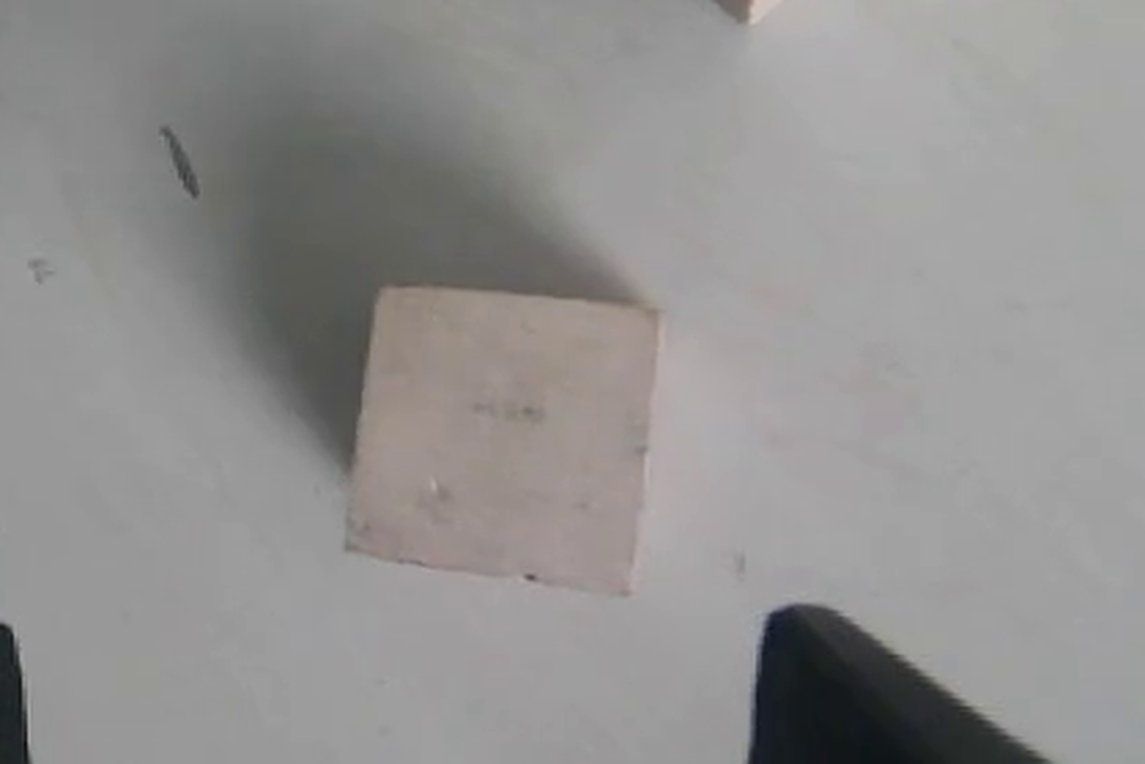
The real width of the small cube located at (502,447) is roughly 3.9 cm.
